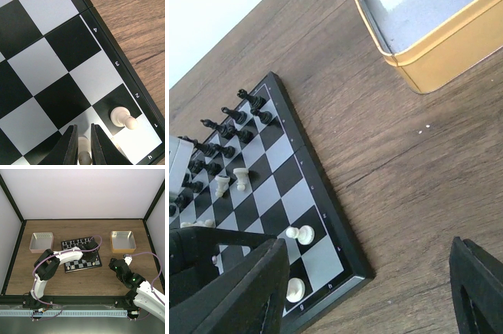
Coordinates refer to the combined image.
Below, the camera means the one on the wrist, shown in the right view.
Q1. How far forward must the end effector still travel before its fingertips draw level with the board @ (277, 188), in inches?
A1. 7.1 in in the pointing direction.

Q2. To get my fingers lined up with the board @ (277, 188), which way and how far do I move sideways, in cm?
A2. Looks like 9.0 cm to the left.

